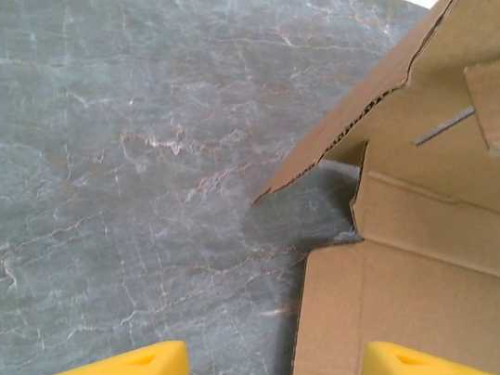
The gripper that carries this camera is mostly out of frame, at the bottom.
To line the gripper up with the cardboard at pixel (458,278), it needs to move 5 inches to the right.
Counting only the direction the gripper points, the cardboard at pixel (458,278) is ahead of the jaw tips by 6 inches.
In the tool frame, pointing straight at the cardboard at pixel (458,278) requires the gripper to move down.
